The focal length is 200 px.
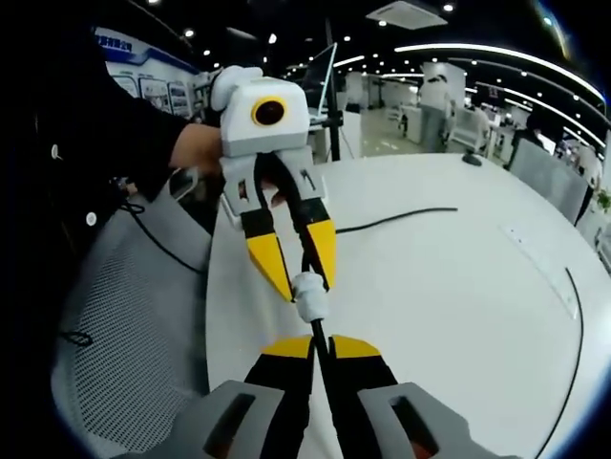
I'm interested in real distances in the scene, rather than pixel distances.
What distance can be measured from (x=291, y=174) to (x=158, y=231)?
0.239m

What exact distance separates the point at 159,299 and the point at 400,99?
587.0 cm

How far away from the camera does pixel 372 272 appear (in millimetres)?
268

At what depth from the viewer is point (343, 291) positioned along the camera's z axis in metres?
0.250

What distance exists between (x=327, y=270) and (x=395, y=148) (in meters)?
3.489

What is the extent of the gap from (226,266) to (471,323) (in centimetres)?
36.4

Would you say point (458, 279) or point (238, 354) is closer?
point (238, 354)

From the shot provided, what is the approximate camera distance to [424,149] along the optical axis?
9.613ft

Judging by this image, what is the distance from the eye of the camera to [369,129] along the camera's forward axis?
3970 mm

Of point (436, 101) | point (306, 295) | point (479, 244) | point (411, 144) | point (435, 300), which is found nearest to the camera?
point (306, 295)

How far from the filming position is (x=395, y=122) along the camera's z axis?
3720 mm

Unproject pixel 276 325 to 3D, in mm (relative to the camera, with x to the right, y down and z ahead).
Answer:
(-43, 103, 218)

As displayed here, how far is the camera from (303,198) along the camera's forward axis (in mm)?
158

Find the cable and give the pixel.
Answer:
(319, 334)

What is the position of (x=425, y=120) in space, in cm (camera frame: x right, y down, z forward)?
(190.3, -197.9, 261.4)

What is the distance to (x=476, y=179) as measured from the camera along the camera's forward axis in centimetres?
49.5

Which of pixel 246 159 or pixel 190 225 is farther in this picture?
pixel 190 225

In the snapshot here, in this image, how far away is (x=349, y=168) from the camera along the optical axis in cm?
55.9
